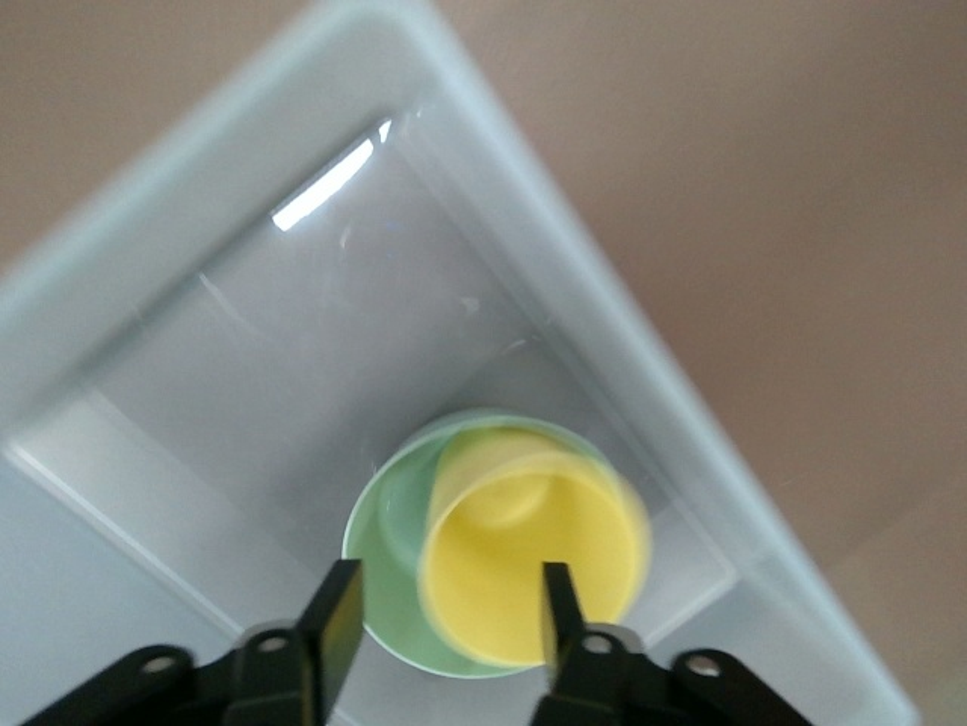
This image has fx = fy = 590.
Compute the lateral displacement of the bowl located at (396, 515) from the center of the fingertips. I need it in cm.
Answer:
left: 3 centimetres
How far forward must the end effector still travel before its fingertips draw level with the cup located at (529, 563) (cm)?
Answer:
about 7 centimetres
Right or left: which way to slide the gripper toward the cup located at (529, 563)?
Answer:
right
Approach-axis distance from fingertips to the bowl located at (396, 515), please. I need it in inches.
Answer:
about 4 inches
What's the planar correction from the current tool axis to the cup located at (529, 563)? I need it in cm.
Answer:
right: 3 centimetres / down: 2 centimetres
